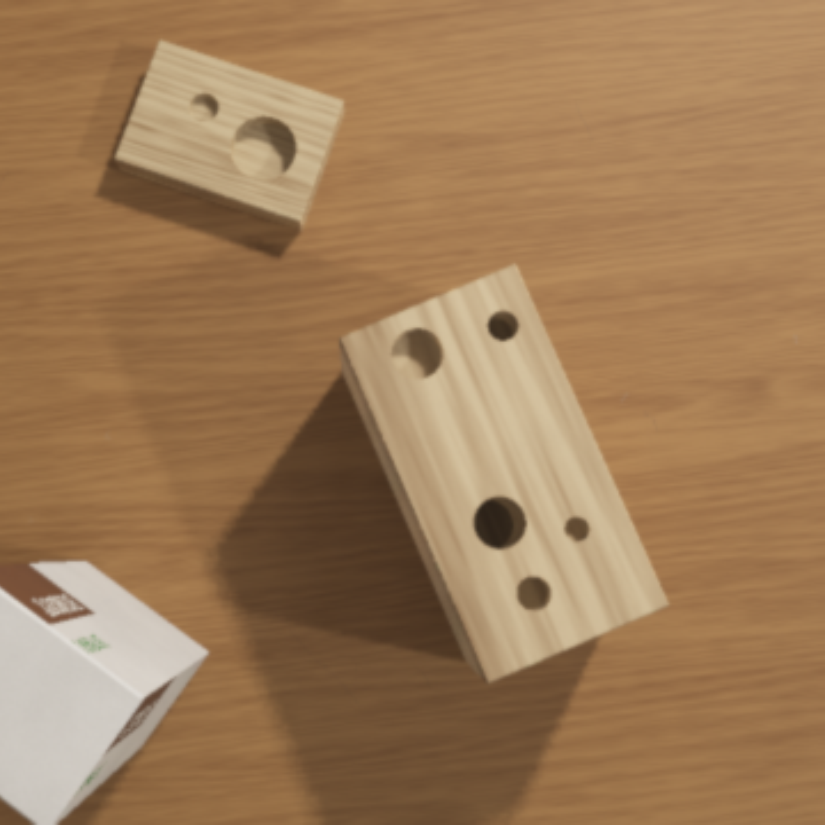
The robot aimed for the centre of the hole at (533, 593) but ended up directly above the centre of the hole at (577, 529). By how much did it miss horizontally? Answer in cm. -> 2.4
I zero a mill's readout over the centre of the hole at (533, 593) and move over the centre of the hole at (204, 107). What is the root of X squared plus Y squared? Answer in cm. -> 20.7
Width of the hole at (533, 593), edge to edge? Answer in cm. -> 1.1
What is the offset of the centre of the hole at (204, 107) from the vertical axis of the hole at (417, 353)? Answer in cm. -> 12.6
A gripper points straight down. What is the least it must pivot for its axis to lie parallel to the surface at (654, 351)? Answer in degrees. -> 90
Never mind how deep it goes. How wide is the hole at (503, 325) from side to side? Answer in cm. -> 1.0
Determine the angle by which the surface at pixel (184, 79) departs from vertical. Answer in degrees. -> 90
